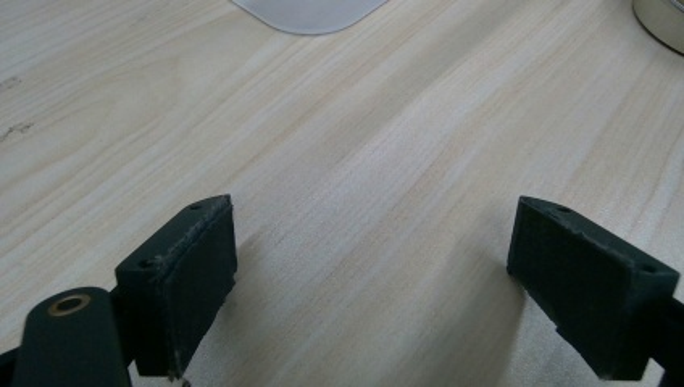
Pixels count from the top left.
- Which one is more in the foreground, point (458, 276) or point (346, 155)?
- For point (458, 276) versus point (346, 155), closer to the camera is point (458, 276).
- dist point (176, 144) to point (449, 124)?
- The real-world distance between point (176, 144) and point (449, 124) is approximately 99 millimetres.
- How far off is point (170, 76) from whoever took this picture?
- The z-distance from the camera to point (170, 76) is 141 millimetres.
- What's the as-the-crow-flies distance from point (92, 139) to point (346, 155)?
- The vector from point (92, 139) to point (346, 155) has a length of 92 millimetres.
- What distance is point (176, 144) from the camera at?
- The image puts point (176, 144) at a depth of 125 millimetres.
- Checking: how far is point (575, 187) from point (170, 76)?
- The distance of point (575, 187) from point (170, 76) is about 157 millimetres.
